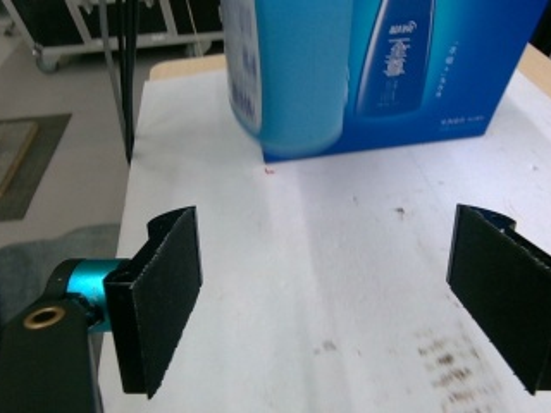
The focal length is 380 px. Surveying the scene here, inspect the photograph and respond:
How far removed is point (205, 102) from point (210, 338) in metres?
0.32

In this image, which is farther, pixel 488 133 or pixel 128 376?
pixel 488 133

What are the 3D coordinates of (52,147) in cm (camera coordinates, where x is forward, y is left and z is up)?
(157.2, 92.6, 24.7)

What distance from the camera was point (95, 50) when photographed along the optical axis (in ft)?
6.46

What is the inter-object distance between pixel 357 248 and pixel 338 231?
2.4 cm

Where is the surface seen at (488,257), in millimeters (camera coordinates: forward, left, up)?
(85, -49, -12)

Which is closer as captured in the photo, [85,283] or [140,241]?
[85,283]

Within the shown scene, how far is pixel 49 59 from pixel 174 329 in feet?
7.83

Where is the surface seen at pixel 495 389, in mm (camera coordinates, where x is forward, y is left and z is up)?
(240, -144, -120)

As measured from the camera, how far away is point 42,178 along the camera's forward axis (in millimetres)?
1444

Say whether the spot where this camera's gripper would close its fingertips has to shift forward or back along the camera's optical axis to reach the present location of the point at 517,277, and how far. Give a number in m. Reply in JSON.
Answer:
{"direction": "back", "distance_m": 0.038}

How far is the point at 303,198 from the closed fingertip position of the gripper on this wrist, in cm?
25.1

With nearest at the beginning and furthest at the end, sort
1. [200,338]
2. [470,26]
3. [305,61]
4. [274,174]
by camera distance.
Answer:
[305,61] < [200,338] < [470,26] < [274,174]

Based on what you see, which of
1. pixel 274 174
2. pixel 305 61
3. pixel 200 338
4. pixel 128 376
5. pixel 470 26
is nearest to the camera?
pixel 128 376

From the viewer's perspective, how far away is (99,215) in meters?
1.30

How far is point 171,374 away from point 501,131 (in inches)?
16.17

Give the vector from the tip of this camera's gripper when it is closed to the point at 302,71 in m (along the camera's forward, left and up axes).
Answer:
(0.036, 0.001, 0.060)

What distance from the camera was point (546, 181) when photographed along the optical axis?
356 mm

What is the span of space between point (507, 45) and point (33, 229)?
1405 millimetres

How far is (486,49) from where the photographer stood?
32.6 cm

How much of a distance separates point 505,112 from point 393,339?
323 mm

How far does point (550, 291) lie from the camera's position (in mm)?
64

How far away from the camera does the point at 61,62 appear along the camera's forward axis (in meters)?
2.07

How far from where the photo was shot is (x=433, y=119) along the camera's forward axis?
0.38 metres

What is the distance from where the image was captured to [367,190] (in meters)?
0.36

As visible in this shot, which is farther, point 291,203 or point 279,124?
point 291,203

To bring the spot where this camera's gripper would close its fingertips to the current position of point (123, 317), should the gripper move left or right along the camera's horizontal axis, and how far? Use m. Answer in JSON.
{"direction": "left", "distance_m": 0.039}
